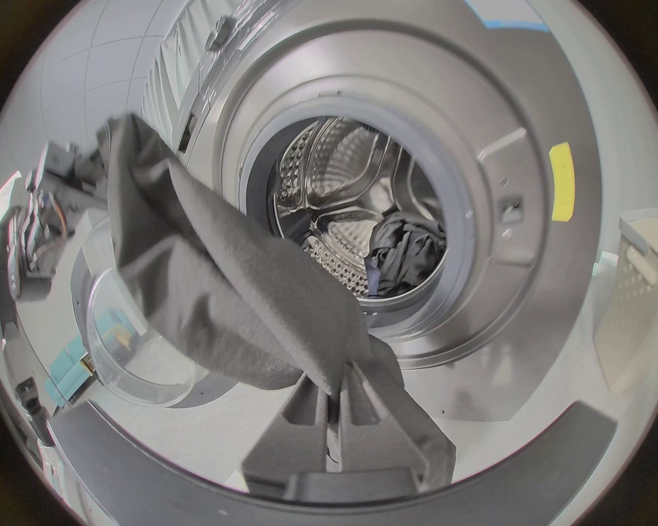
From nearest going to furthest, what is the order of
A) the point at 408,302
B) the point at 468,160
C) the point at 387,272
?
the point at 468,160, the point at 408,302, the point at 387,272

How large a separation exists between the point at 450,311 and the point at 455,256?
6.7 cm

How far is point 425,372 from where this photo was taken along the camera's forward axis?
23.1 centimetres

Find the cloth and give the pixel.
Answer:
(226, 274)

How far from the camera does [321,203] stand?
0.540 m

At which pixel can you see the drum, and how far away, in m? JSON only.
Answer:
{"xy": [404, 251], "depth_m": 0.315}

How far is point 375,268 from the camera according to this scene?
429mm

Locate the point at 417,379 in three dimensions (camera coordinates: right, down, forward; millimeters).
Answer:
(149, 197, 249)

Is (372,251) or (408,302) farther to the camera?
(372,251)

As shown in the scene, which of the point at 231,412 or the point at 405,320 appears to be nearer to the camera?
the point at 405,320

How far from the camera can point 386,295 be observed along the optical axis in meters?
0.309

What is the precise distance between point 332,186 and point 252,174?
0.309m

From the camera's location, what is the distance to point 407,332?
214 millimetres

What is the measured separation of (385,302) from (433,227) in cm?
16.9

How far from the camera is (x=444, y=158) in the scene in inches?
4.23

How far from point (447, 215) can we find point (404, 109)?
9.1 centimetres

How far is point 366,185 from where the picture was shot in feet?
1.375

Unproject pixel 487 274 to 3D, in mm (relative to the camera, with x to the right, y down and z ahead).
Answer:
(144, 11, 130)

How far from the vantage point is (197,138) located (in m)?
0.225
